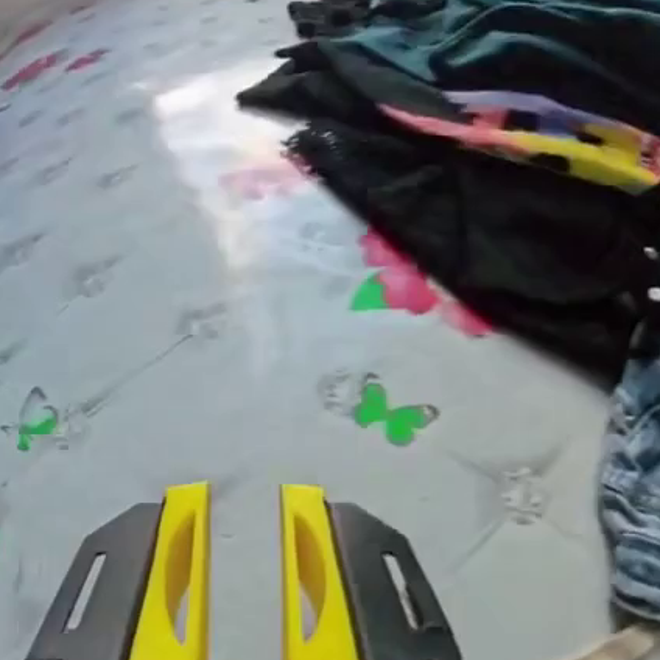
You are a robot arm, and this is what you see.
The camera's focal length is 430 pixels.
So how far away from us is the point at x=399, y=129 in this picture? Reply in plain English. The depth of the point at x=399, y=129 is 34.5 cm.
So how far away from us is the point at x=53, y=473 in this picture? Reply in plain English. The depth of the point at x=53, y=473 is 19.7 cm.
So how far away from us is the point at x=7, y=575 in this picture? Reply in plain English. The depth of the point at x=7, y=575 is 15.9 cm.
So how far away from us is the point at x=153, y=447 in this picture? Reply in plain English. The depth of the point at x=153, y=447 is 20.4 cm.
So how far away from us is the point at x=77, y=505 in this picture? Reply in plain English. The depth of the point at x=77, y=505 is 18.4 cm.
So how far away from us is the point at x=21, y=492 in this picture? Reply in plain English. The depth of the point at x=21, y=492 is 19.1 cm.
